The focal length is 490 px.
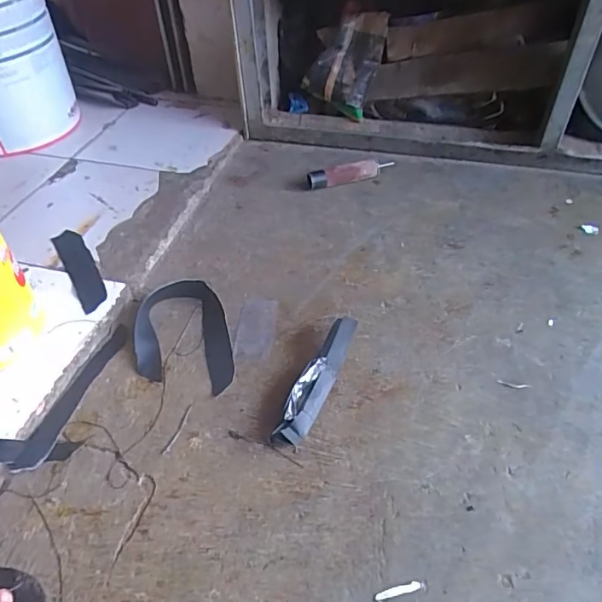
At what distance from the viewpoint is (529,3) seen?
2.874 feet

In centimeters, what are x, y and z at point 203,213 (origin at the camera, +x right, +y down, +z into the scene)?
(-17.2, -15.4, 85.7)

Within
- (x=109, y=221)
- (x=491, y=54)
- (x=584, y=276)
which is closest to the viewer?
(x=584, y=276)

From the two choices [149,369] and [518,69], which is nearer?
[149,369]

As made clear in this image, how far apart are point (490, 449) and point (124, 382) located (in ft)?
1.439

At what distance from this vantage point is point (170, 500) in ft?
1.651

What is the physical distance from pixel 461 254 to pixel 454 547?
1.429 feet

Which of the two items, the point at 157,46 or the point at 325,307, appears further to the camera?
the point at 157,46

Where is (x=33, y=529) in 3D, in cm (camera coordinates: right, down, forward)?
(-27.0, 23.1, 49.2)

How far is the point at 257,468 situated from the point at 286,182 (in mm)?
563

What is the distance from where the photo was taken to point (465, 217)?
2.657 ft

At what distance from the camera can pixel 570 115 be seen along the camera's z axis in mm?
861

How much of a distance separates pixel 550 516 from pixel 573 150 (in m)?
0.673

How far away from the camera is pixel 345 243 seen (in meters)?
0.784

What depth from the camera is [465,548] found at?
45.8 centimetres

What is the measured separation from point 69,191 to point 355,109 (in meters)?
0.575

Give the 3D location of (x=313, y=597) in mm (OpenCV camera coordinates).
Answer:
(11, 265, 435)

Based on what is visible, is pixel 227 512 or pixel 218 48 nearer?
pixel 227 512

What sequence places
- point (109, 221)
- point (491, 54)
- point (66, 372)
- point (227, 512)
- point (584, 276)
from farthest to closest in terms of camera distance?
point (491, 54)
point (109, 221)
point (584, 276)
point (66, 372)
point (227, 512)

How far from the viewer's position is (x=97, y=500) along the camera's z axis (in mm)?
508

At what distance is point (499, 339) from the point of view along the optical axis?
24.81 inches

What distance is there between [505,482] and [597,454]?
11.0 cm

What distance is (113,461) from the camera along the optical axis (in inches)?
21.28
